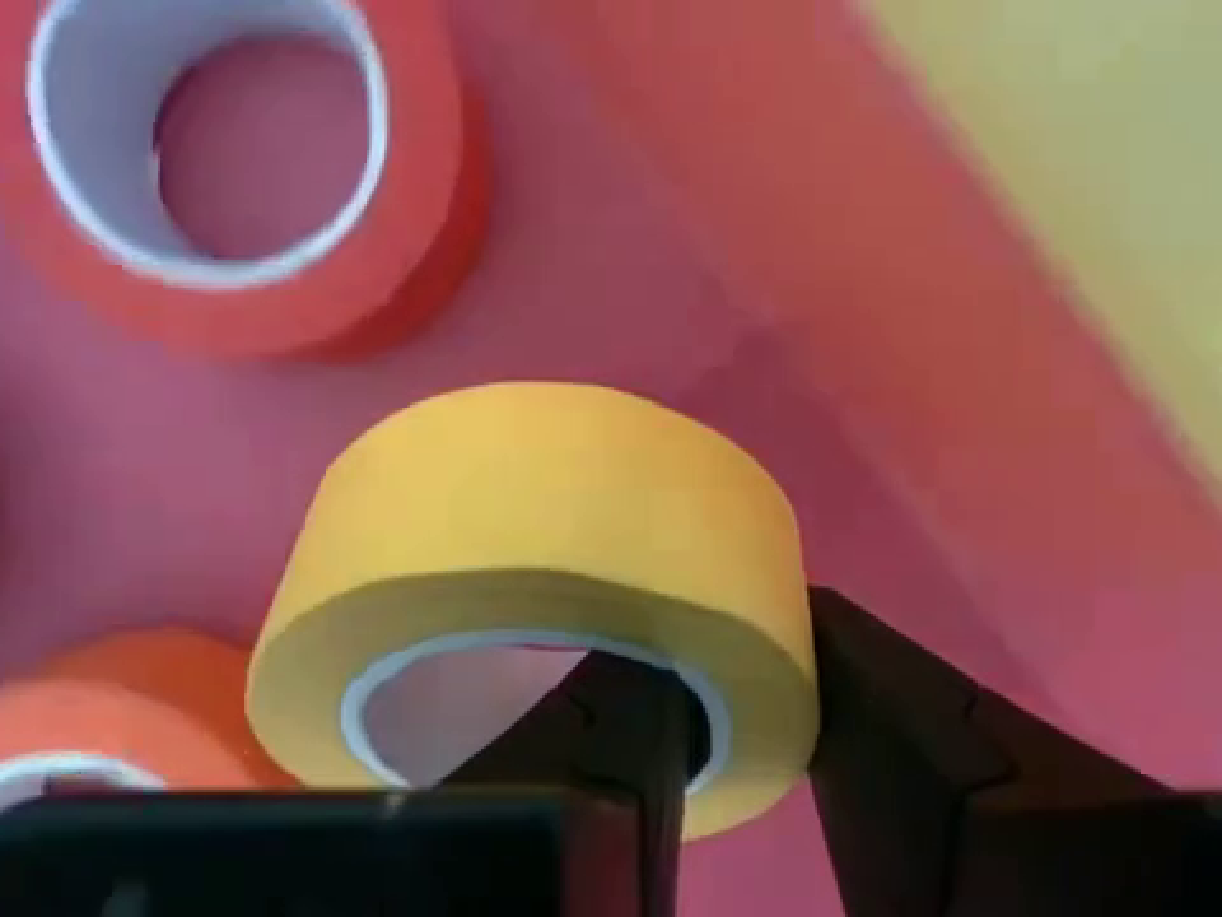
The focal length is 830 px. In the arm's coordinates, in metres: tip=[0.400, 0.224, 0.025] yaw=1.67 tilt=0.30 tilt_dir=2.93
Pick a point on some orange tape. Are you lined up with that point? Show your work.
Orange tape: at (72, 64)
Spot straight below the gripper: (734, 611)
Error right in the image ≈ -0.080 m
Error up in the image ≈ 0.067 m
Image right, in the arm's axes = (cos(yaw), sin(yaw)) = (cos(1.67), sin(1.67)) = (-0.099, 0.995)
Image up, in the arm's axes = (-sin(yaw), cos(yaw)) = (-0.995, -0.099)
Move = error right × image right + error up × image up = -0.080 × (-0.099, 0.995) + 0.067 × (-0.995, -0.099) = (-0.059, -0.086) m
New position = tip + move = (0.400, 0.224) + (-0.059, -0.086) = (0.341, 0.138) m
Length of the move = √((-0.059)² + (-0.086)²) = 0.104 m
Lined up (within 0.02 m)? 0.104 ≥ 0.02, so no
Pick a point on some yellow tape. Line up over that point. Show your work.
Yellow tape: at (540, 513)
Spot straight below the gripper: (734, 611)
Error right in the image ≈ -0.023 m
Error up in the image ≈ 0.016 m
Image right, in the arm's axes = (cos(yaw), sin(yaw)) = (cos(1.67), sin(1.67)) = (-0.099, 0.995)
Image up, in the arm's axes = (-sin(yaw), cos(yaw)) = (-0.995, -0.099)
Move = error right × image right + error up × image up = -0.023 × (-0.099, 0.995) + 0.016 × (-0.995, -0.099) = (-0.014, -0.024) m
New position = tip + move = (0.400, 0.224) + (-0.014, -0.024) = (0.386, 0.200) m
Length of the move = √((-0.014)² + (-0.024)²) = 0.028 m
Lined up before the move (within 0.02 m)? 0.028 ≥ 0.02, so no
